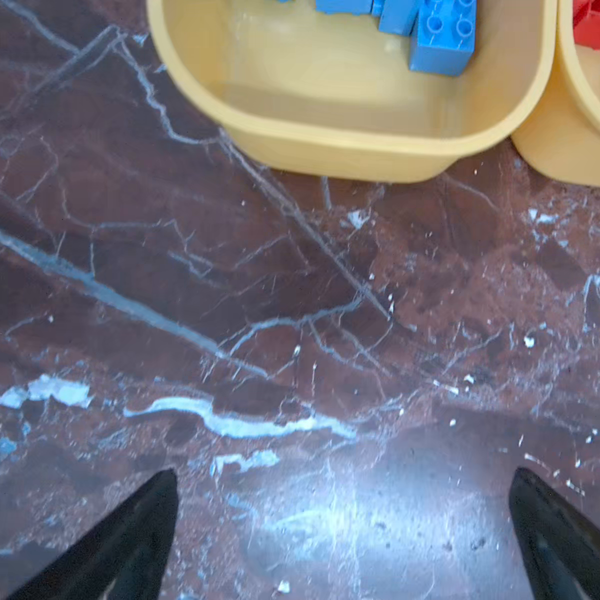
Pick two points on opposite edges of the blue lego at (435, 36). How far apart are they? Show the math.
True size ≈ 3.5 cm
Edge pixels: (411, 35), (474, 38)
Size in pixels = √((474 − 411)² + (38 − 35)²) = 63 px
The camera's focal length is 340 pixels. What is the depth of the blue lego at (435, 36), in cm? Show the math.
Depth = focal length × true size / size in pixels = 340 × 3.5 / 63 = 18.9 cm
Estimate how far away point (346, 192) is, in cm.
19.8
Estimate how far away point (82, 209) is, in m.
0.19
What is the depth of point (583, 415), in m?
0.20
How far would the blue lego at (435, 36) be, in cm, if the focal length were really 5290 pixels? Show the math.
Depth = focal length × true size / size in pixels = 5290 × 3.5 / 63 = 293.9 cm
